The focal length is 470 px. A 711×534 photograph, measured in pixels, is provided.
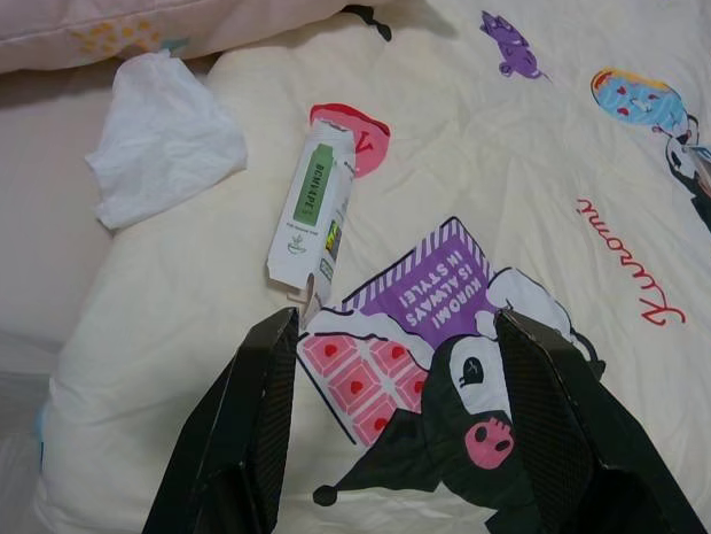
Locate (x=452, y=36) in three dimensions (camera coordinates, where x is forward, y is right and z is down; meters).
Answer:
(0.480, 0.106, -0.249)

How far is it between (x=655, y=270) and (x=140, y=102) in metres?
0.479

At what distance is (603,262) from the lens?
42.6 centimetres

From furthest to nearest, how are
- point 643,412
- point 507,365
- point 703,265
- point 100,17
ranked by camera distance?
point 703,265
point 643,412
point 100,17
point 507,365

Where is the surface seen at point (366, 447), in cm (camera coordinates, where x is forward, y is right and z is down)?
(30.2, 0.8, 12.0)

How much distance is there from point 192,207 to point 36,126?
14.8 cm

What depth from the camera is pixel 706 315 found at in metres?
0.428

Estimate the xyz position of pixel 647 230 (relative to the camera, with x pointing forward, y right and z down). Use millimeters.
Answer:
(461, 306, -38)

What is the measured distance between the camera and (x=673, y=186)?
505 mm

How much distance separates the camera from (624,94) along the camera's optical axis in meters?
0.566

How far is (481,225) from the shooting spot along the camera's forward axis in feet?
1.279

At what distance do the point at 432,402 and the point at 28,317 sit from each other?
272mm

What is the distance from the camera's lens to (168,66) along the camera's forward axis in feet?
1.038

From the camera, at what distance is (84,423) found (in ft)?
0.871

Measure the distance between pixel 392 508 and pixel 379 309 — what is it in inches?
5.72

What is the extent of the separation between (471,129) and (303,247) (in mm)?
239

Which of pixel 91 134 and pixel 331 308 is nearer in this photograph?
pixel 331 308

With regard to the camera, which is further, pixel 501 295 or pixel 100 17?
pixel 501 295

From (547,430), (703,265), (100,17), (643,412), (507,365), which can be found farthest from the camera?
(703,265)

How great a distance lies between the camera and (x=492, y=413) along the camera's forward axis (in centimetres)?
32.7

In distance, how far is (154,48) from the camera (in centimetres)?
33.4

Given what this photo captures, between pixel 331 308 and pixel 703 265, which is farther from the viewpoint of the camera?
pixel 703 265

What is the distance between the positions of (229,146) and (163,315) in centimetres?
11.9
